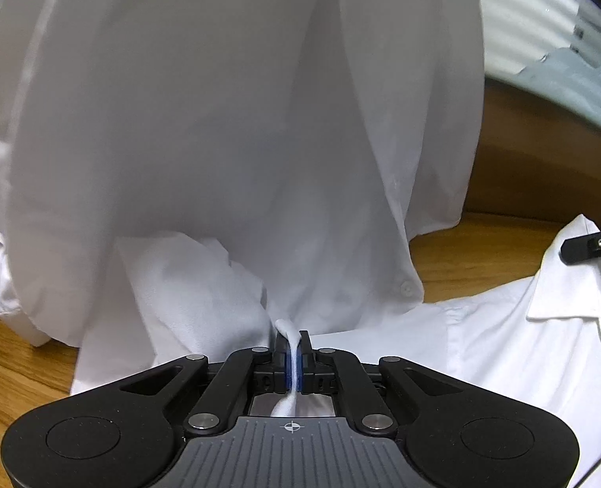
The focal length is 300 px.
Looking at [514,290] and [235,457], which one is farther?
[514,290]

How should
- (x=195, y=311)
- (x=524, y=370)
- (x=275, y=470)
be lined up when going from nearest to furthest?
(x=275, y=470) → (x=195, y=311) → (x=524, y=370)

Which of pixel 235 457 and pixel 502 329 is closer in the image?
pixel 235 457

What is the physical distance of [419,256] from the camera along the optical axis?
0.21 meters

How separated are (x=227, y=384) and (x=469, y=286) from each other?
0.632 feet

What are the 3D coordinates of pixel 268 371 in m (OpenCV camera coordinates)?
(-0.010, 0.042, 0.091)

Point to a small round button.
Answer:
(406, 286)

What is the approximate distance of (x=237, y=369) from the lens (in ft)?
0.27

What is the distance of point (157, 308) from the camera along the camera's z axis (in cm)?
10.3

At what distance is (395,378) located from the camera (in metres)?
0.08

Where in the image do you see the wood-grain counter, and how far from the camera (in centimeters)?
(473, 251), 21.4 centimeters

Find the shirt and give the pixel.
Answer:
(216, 148)

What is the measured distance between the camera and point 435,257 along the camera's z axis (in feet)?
0.69

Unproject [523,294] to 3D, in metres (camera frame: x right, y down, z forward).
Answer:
(0.176, 0.037, 0.181)

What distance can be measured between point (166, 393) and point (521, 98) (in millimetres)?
275

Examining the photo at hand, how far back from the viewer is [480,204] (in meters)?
0.23

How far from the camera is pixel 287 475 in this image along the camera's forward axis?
1.59 inches

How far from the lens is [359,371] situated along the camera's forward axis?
0.266 feet

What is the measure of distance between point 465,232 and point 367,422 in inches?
8.49
